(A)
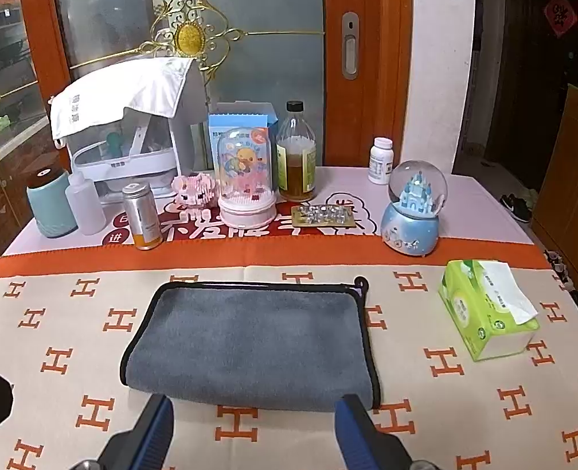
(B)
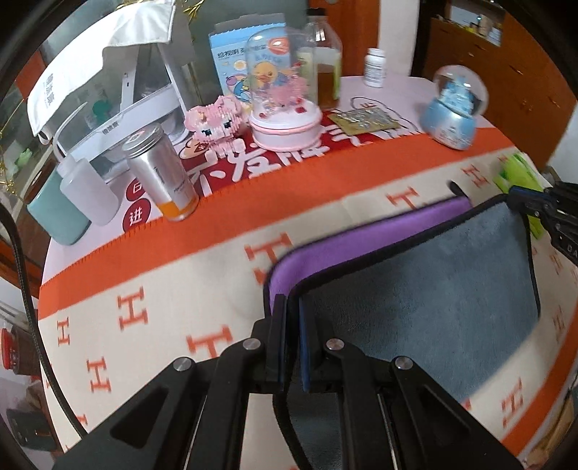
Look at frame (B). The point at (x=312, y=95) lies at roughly 28 cm from the camera.
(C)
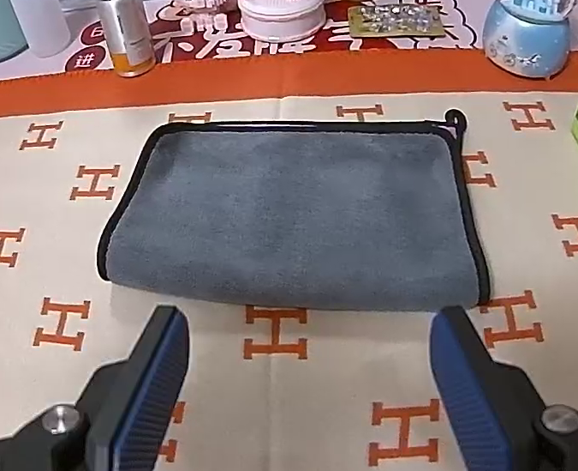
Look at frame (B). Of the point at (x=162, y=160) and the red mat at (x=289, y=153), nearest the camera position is the point at (x=162, y=160).
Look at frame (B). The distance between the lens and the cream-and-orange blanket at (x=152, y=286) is 21 cm.
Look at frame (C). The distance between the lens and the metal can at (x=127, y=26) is 53 cm.
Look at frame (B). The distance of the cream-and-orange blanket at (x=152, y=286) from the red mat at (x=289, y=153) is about 25 cm.
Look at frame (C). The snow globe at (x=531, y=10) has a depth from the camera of 47 cm.
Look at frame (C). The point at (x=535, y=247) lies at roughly 40 cm from the camera.
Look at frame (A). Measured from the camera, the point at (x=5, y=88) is 69 cm away.
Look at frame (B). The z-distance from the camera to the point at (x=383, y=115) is 33 cm.
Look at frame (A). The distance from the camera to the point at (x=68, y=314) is 45 cm.
